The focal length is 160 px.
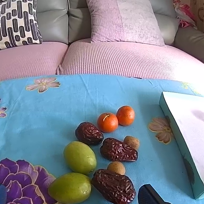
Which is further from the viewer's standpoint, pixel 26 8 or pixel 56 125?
pixel 26 8

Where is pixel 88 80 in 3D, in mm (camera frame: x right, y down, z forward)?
(-33, -58, 415)

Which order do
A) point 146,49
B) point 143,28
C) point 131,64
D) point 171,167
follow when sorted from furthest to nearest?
point 143,28, point 146,49, point 131,64, point 171,167

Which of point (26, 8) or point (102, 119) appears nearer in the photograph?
point (102, 119)

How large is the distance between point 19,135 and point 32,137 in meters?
0.028

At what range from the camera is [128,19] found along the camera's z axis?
76.8 centimetres

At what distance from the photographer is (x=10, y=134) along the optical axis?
24.5 centimetres

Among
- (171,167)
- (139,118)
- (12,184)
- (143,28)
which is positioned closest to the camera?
(12,184)

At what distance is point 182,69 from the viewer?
567 mm

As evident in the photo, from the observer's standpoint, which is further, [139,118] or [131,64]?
[131,64]

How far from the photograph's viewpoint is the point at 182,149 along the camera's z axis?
23.2 cm

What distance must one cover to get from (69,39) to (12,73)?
0.564 m

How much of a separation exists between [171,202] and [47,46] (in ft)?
2.676

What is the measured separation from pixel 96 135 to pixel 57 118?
93mm

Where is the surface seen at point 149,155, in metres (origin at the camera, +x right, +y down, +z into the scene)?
(0.077, 0.080, 0.233)

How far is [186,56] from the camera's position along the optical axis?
721 millimetres

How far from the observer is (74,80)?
0.413m

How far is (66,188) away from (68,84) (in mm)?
288

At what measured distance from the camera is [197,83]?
526 mm

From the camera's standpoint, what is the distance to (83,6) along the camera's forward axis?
3.033ft

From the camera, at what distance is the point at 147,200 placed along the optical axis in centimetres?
9.0

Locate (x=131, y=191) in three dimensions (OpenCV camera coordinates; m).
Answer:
(0.037, 0.099, 0.159)

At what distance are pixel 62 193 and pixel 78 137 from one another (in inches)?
4.00
